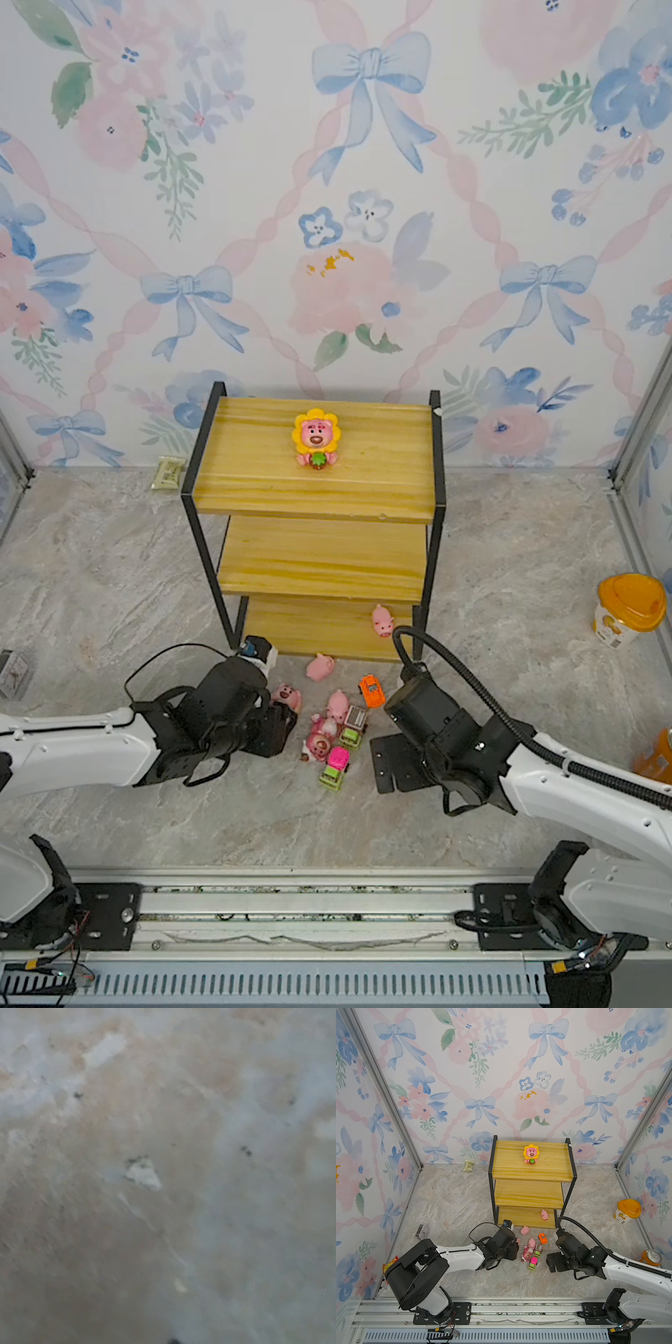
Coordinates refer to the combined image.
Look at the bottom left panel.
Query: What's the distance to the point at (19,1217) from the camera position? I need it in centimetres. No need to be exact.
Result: Approximately 11cm
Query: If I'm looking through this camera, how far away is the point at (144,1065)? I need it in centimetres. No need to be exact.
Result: Approximately 12cm
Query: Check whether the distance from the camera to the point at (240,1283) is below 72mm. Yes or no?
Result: No
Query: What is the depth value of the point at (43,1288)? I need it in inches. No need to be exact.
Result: Approximately 5in
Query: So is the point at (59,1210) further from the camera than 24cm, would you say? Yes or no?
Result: No
